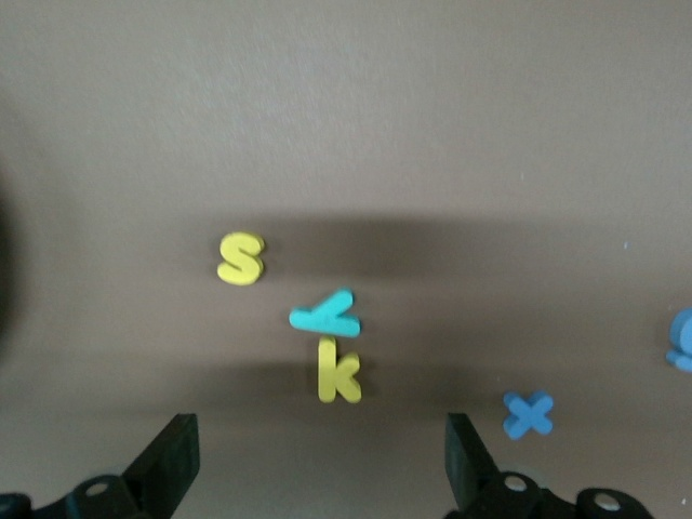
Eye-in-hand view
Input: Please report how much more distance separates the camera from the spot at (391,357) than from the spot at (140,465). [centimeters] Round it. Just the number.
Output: 10
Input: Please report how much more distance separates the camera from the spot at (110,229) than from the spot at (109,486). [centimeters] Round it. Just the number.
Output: 9
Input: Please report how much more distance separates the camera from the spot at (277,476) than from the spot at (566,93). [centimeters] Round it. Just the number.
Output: 4
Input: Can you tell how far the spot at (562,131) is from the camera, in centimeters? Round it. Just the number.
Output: 19
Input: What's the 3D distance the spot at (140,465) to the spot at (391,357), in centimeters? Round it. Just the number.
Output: 13
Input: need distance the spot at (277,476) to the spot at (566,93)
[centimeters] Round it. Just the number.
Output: 24
